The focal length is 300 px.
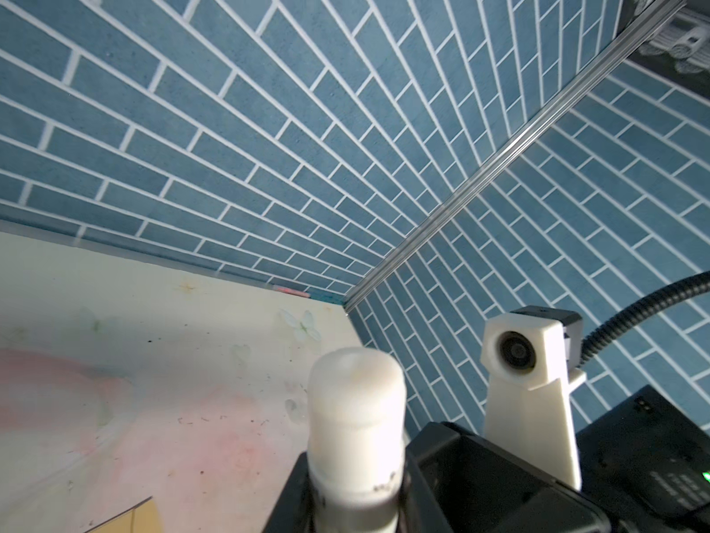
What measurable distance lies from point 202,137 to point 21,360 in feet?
1.01

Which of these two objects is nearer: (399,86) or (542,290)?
(399,86)

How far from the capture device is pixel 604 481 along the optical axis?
0.17m

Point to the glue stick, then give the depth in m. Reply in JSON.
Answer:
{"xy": [355, 415], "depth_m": 0.060}

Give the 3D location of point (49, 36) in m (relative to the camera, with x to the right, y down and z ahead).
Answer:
(-0.288, -0.202, 0.297)

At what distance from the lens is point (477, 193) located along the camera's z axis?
0.78 metres

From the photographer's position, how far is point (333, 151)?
1.737 ft

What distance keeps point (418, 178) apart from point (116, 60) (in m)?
0.53

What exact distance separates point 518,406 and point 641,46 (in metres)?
0.85

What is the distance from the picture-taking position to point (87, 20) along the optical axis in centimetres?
30.1

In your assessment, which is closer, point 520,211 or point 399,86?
point 399,86

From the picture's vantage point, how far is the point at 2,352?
279 mm

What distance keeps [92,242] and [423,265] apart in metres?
0.69

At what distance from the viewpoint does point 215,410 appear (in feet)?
1.29

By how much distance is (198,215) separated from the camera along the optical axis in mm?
496

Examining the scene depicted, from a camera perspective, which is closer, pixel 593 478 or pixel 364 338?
pixel 593 478

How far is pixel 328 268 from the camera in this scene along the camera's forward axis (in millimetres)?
775

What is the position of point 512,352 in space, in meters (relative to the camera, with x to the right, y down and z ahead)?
(0.086, 0.044, 0.159)
